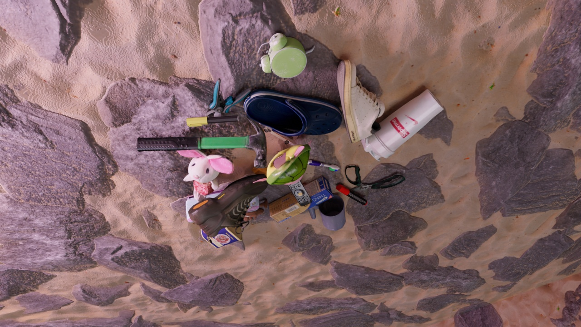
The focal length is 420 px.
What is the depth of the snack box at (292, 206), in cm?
130.6
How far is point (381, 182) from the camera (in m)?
1.309
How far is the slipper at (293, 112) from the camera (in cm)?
101.3
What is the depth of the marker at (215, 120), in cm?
100.5
